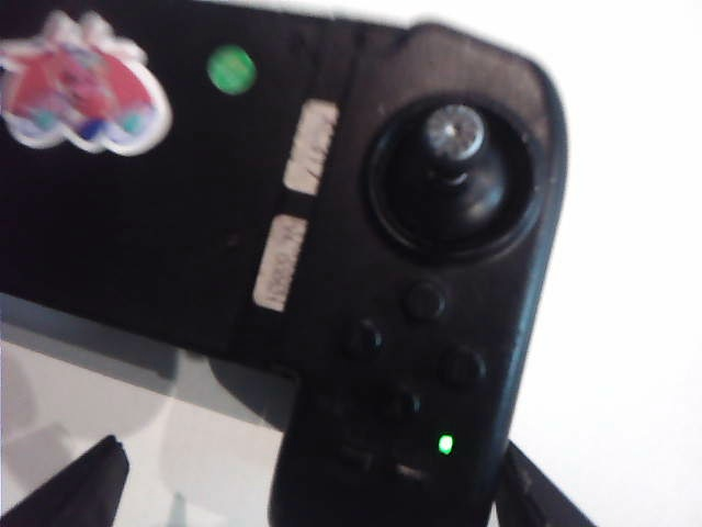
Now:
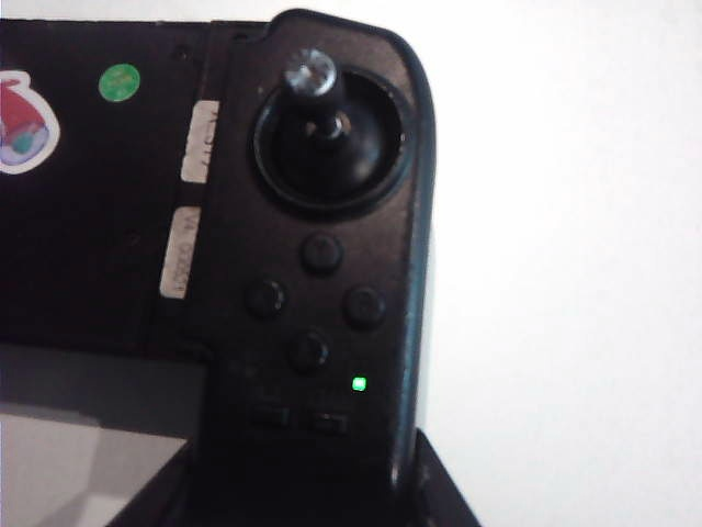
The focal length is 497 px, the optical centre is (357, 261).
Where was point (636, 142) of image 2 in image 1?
out of view
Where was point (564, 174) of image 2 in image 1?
out of view
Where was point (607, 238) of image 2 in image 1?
out of view
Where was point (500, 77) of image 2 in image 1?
out of view
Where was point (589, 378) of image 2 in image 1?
out of view
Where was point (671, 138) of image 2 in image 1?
out of view
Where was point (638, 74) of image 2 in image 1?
out of view
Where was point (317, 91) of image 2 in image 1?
moved
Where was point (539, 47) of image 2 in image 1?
out of view
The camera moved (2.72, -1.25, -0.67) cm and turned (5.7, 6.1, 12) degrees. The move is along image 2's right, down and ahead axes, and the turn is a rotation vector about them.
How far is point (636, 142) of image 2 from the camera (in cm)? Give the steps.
In image 1: out of view, so can't triangulate
Depth ≈ 13.2 cm
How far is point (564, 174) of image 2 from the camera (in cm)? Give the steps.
In image 1: out of view, so can't triangulate
Depth ≈ 13.4 cm
